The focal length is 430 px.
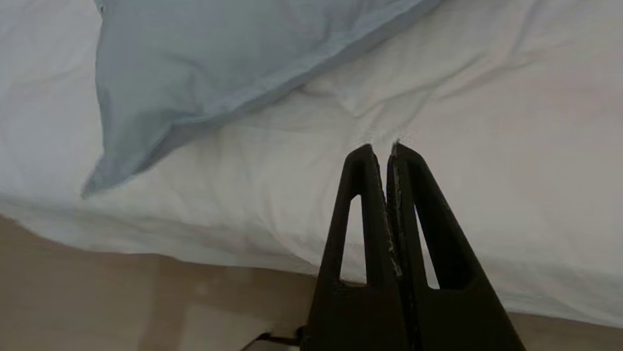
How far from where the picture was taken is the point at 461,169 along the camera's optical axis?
39.1cm

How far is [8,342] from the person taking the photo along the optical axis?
4.721ft

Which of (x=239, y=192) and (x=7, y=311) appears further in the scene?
(x=7, y=311)

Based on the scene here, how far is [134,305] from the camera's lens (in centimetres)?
124.3

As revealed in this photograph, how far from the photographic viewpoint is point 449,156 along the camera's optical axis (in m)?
0.399

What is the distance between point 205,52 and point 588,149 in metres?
0.337

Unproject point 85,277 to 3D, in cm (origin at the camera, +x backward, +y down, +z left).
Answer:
(-134.0, 30.2, 66.4)

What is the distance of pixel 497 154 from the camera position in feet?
1.244

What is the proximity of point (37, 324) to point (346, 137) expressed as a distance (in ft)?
4.528

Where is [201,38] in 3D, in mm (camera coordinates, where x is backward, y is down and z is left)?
(-374, -115, 92)

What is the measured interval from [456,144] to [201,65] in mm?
240

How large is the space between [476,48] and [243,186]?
28.4 centimetres

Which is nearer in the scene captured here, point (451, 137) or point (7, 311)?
point (451, 137)

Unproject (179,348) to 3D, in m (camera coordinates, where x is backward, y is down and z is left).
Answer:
(-1.158, 0.450, 0.342)

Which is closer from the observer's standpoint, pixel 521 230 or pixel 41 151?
pixel 521 230

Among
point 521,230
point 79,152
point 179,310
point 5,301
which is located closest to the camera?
point 521,230

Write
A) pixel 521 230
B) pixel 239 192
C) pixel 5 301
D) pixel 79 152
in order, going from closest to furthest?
1. pixel 521 230
2. pixel 239 192
3. pixel 79 152
4. pixel 5 301

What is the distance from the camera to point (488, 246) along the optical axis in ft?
1.226

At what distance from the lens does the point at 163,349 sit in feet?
3.863

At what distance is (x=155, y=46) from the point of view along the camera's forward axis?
38.1 cm

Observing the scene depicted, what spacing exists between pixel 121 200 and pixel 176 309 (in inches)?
27.58

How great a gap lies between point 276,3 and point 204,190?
0.238 m

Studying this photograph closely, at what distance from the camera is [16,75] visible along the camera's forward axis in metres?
0.716
